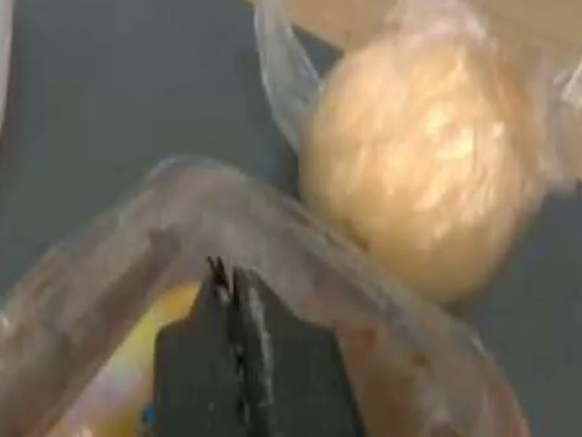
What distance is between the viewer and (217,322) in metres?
0.130

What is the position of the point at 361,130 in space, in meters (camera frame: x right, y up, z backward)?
(0.021, 0.020, -0.209)

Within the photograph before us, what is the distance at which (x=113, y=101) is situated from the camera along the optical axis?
0.266m

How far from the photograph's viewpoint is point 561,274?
252 millimetres

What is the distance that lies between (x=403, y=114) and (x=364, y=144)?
0.044 feet

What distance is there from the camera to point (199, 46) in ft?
1.025

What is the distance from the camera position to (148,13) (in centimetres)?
32.5

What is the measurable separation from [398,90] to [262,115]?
0.085 metres

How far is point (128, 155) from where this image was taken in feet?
0.797

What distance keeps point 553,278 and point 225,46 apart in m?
0.165

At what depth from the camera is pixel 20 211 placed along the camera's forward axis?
0.686 ft

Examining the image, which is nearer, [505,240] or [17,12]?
[505,240]

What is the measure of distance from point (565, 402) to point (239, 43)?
7.53 inches

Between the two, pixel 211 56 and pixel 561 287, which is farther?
pixel 211 56

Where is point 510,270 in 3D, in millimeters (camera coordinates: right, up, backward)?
(77, -15, -246)

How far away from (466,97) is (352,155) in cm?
3.6

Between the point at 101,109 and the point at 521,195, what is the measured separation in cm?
15.8

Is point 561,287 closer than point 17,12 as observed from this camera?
Yes

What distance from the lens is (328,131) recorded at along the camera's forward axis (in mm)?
215

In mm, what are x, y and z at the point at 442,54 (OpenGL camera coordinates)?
(45, 38, -213)

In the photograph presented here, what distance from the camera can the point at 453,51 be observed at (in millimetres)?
214
